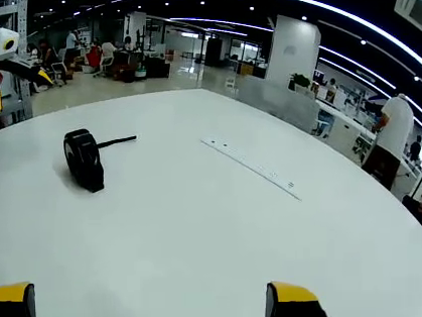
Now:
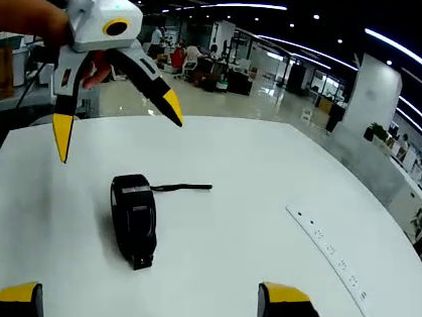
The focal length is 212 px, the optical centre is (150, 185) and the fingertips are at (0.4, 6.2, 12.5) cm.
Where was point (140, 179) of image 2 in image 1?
[84, 131]
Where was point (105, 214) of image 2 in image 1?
[63, 170]
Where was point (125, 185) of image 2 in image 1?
[74, 134]
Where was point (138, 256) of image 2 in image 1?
[93, 184]
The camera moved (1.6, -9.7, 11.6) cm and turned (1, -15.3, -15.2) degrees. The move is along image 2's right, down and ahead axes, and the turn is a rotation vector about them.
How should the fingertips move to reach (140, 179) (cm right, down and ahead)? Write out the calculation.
In image 1: (84, 131)
Lens distortion: too large to triangulate
Depth by eye ~ 25.5 cm
Right of the camera = (x - centre x) * depth / focal length = (140 - 150) * 25.5 / 212 = -1.2 cm
Down from the camera = (y - centre y) * depth / focal length = (179 - 185) * 25.5 / 212 = -0.7 cm
Offset = (right, down, depth) - fingertips = (-1.2, -0.7, 25.5) - (0.4, 6.2, 12.5) = (-1.6, -6.9, 13.0) cm
Would the fingertips close on that exact spot? no
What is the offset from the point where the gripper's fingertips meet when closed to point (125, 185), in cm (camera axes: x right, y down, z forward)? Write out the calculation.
In image 1: (74, 134)
Lens distortion: too large to triangulate
Depth by eye ~ 24.4 cm
Right of the camera = (x - centre x) * depth / focal length = (125 - 150) * 24.4 / 212 = -2.9 cm
Down from the camera = (y - centre y) * depth / focal length = (185 - 185) * 24.4 / 212 = 0.0 cm
Offset = (right, down, depth) - fingertips = (-2.9, 0.0, 24.4) - (0.4, 6.2, 12.5) = (-3.3, -6.2, 11.9) cm
Would the fingertips close on that exact spot? no
